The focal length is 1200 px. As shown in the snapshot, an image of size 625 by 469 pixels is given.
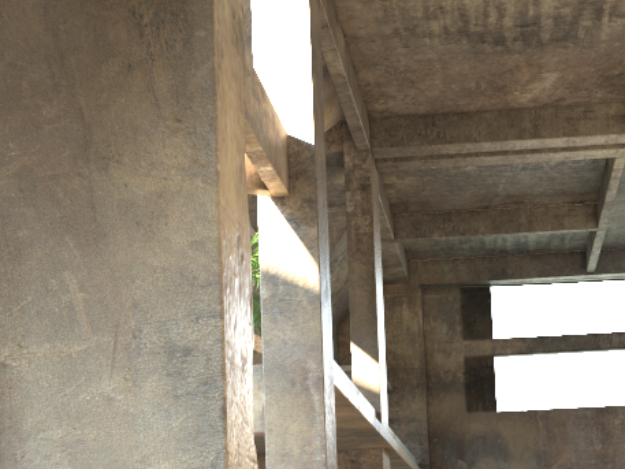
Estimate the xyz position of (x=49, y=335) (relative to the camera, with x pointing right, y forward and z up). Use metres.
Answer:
(-1.13, 5.38, -0.45)

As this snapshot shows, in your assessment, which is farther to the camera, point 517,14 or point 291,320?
point 517,14

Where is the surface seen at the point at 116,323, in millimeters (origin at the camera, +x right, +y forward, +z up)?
(-841, 5350, -391)

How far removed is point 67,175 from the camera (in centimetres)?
557

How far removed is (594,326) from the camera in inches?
2238

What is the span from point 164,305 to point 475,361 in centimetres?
2397

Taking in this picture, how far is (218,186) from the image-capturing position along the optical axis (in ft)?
17.9

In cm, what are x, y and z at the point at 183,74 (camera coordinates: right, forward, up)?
(-55, 562, 68)

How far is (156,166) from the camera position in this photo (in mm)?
5518

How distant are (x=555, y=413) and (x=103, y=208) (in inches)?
941

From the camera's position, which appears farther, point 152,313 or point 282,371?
point 282,371

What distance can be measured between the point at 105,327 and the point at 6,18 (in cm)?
149

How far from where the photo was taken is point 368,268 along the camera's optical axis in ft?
65.4

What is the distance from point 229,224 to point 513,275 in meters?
23.8

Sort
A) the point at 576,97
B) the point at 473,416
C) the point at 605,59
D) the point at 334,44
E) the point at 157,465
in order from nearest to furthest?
the point at 157,465 < the point at 334,44 < the point at 605,59 < the point at 576,97 < the point at 473,416

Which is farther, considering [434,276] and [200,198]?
[434,276]

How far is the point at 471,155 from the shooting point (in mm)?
20907

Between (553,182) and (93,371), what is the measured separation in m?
19.5

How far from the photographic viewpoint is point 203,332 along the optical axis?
208 inches

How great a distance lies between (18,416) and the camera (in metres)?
5.31

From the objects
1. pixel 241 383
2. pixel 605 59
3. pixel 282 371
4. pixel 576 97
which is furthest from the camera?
pixel 576 97

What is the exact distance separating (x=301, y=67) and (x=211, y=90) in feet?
24.8

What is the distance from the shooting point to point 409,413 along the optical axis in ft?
92.9
